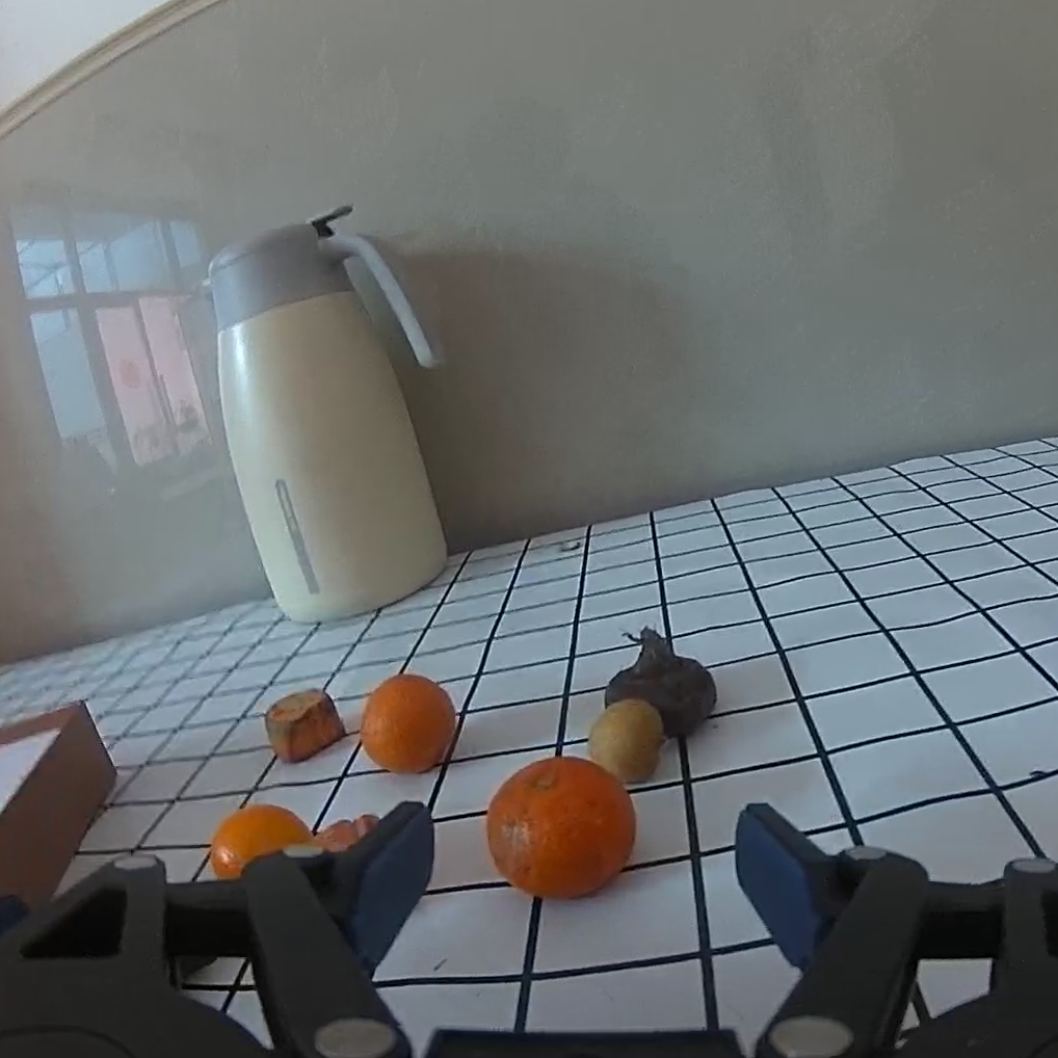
The large orange at pixel (561, 822) — how wide is it in reality?
[A] 8.3cm [B] 4.1cm
Answer: [B] 4.1cm
Please tell me whether the large orange at pixel (561, 822) or the yellowish fruit at pixel (625, 743) is farther from the camera.
[A] the large orange [B] the yellowish fruit
Answer: [B] the yellowish fruit
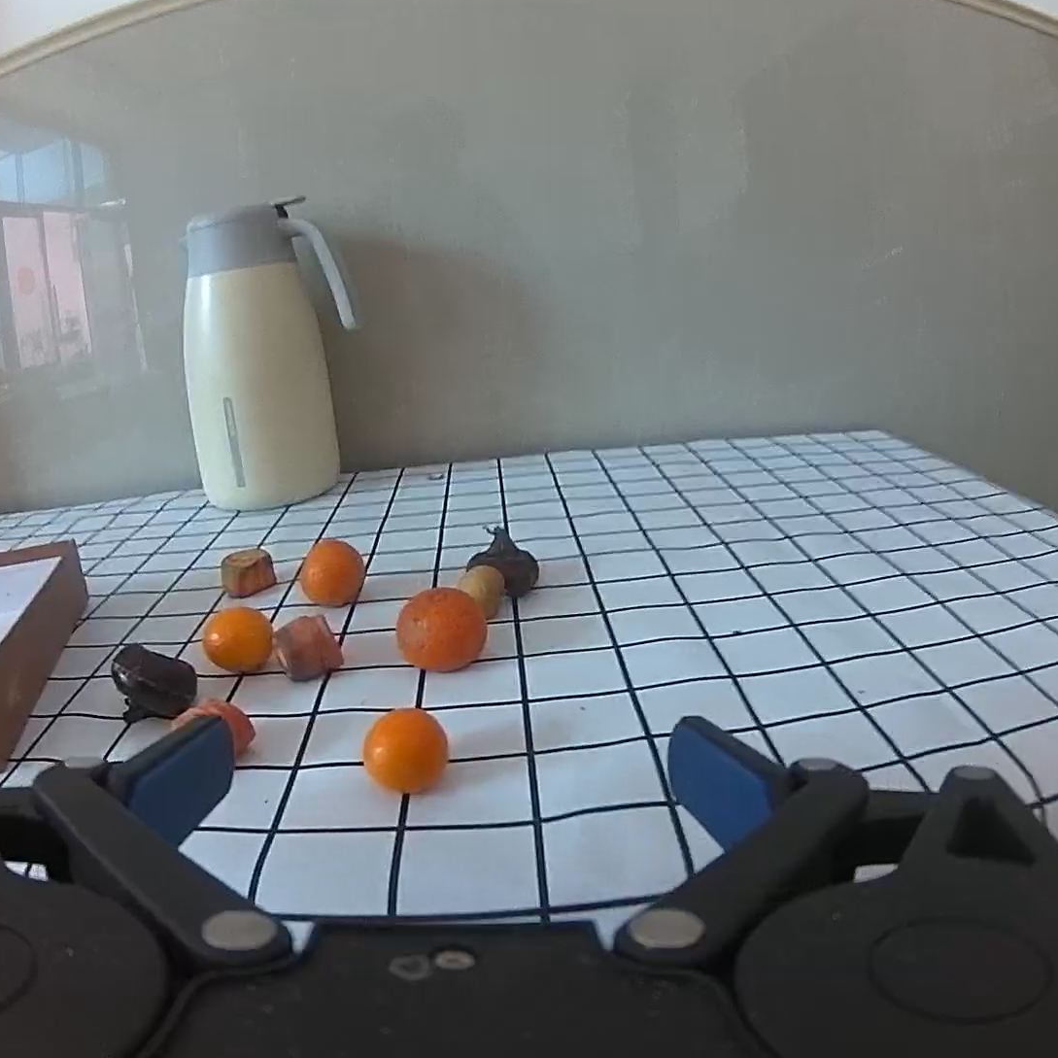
The small orange at pixel (405, 740) — how wide is it in reality?
Answer: 3.0cm
Please tell me whether the small orange at pixel (405, 740) or the cream thermos jug is farther from the camera.
[A] the cream thermos jug [B] the small orange
Answer: [A] the cream thermos jug
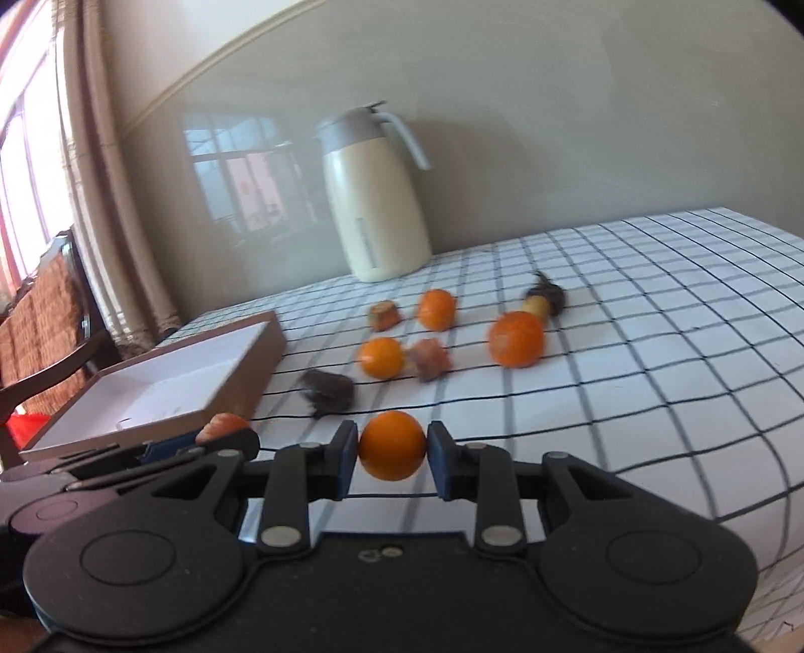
Please tell me whether the large orange at pixel (381, 356) or the cream thermos jug is farther from the camera.
[A] the large orange [B] the cream thermos jug
Answer: [B] the cream thermos jug
